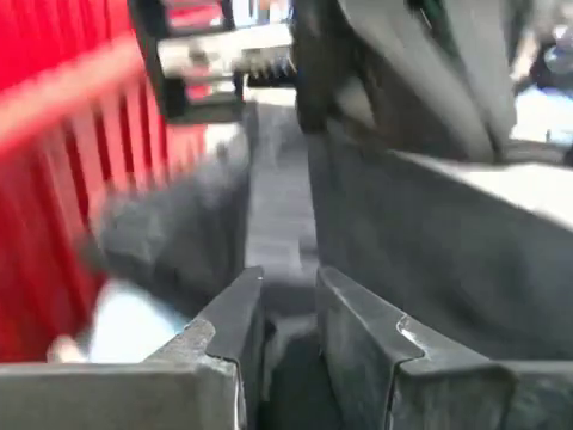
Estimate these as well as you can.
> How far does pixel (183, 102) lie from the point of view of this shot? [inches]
About 5.9 inches.
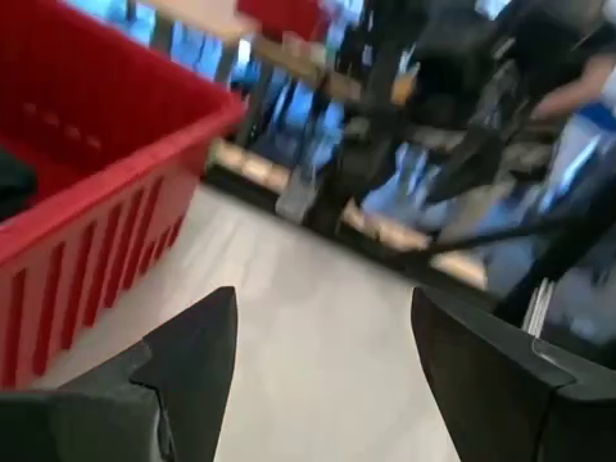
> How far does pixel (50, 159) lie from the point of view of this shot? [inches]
About 21.7 inches.
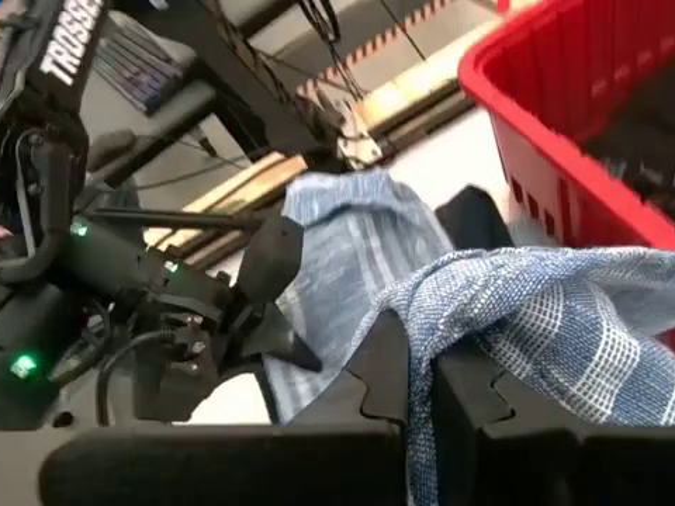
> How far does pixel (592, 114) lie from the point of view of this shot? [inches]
About 22.2 inches.
